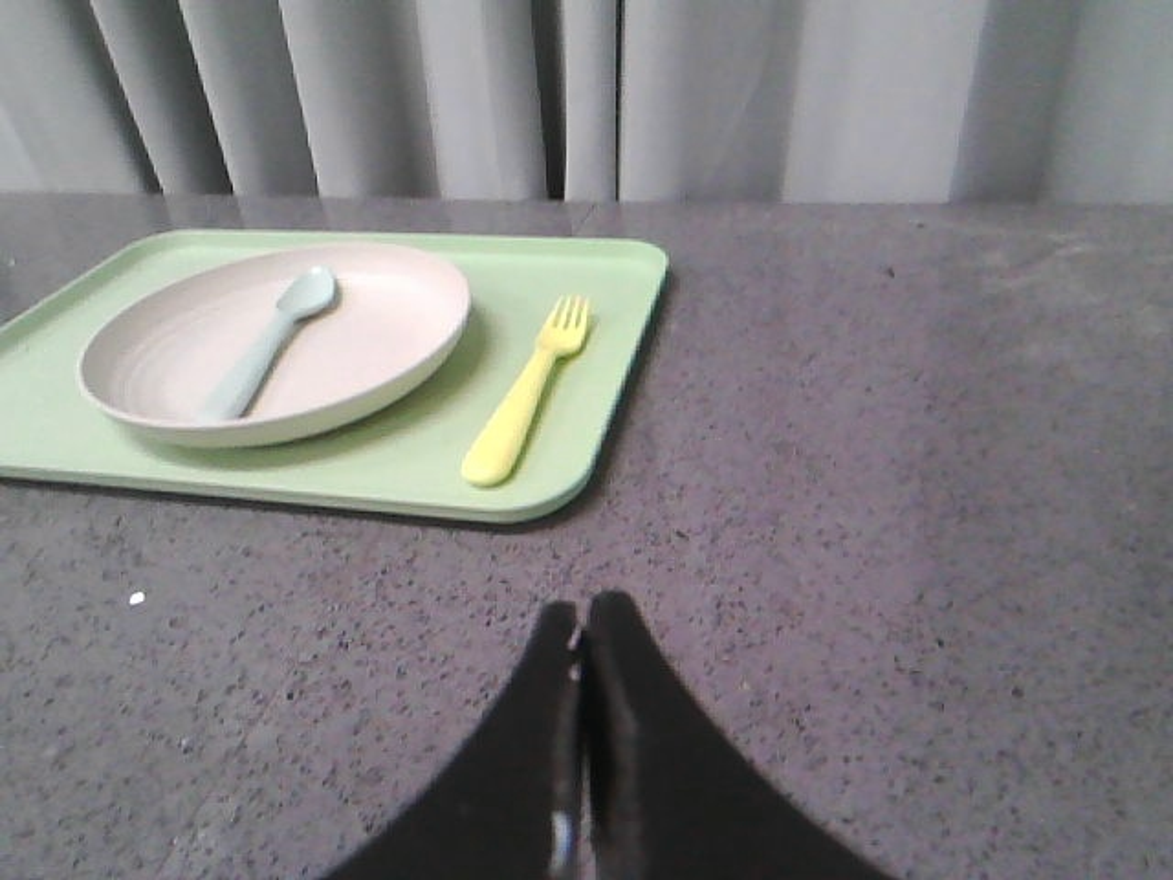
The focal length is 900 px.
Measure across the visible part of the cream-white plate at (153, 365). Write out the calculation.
True span ~ 19.0 cm
Edge pixels: (83, 390), (469, 304)
Span in the image = sqrt((469 - 83)**2 + (390 - 304)**2) = 395 px
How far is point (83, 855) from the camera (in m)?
0.262
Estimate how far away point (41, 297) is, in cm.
60.9
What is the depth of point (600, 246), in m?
0.577
